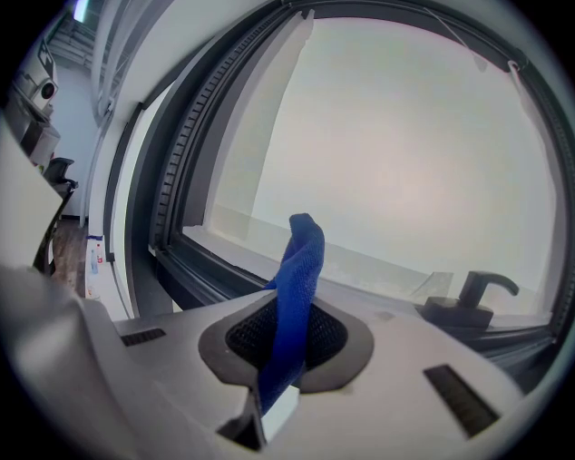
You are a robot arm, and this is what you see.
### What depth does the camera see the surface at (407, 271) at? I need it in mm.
124 millimetres.

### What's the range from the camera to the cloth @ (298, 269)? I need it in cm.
8.9 centimetres.

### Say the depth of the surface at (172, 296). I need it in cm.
15.9 centimetres.

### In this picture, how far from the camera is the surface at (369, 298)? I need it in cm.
13.0 centimetres.

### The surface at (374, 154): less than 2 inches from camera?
No.

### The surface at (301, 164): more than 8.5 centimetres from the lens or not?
Yes.

